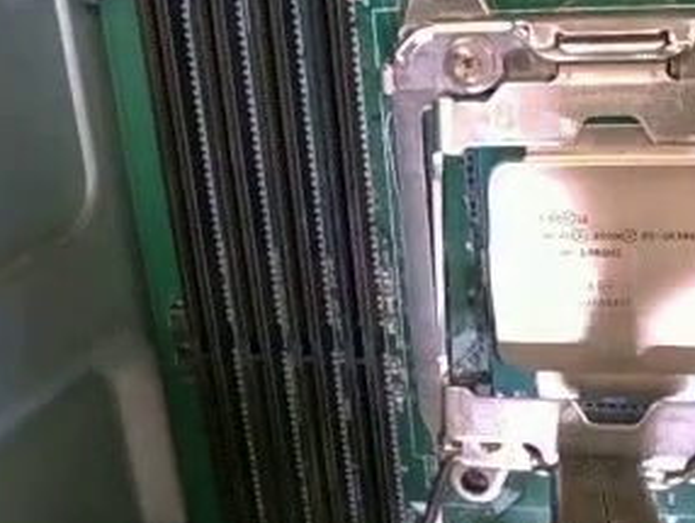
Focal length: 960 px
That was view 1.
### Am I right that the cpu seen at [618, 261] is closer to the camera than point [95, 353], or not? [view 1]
Yes.

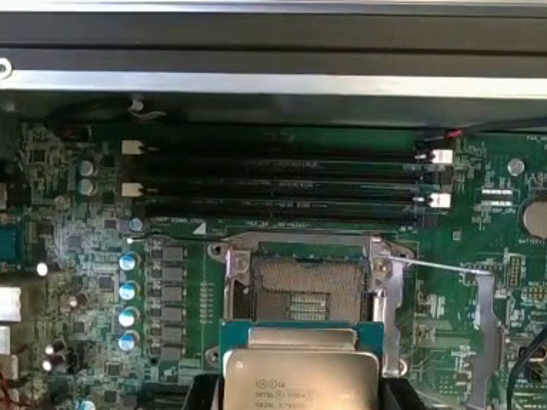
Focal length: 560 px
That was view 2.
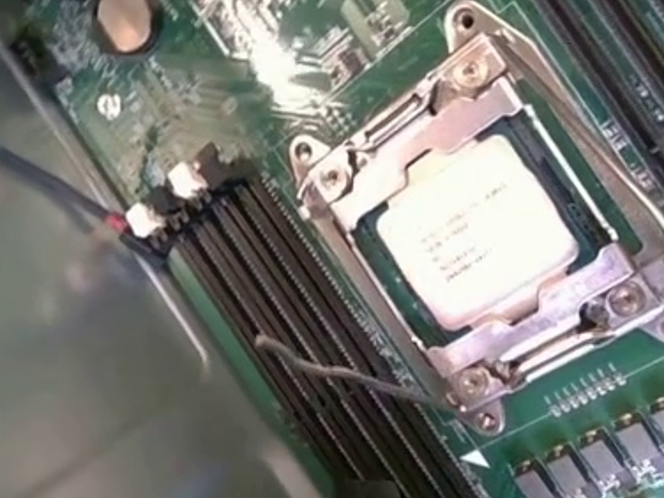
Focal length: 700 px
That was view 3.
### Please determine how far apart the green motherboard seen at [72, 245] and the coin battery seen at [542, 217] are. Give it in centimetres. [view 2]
23.6 cm.

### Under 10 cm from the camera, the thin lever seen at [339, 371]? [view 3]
No.

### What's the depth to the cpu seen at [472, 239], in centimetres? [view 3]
18.4 cm.

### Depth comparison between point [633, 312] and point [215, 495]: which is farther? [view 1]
Point [215, 495].

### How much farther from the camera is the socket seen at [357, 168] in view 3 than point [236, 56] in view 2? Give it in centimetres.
6.5 cm.

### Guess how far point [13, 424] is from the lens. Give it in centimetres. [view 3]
15.5 cm.

